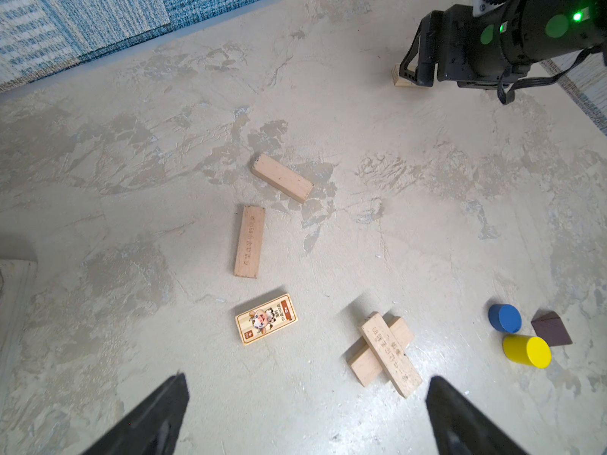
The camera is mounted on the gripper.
From where the picture was taken, the stamped bar at pixel (249, 241) is about 0.28 m away.
The distance from the camera to the plain bar at pixel (281, 183) comes out to 0.31 m.
The range from the camera to the spot at pixel (203, 126) is 0.33 m.
The range from the camera to the spot at pixel (402, 270) is 0.32 m.
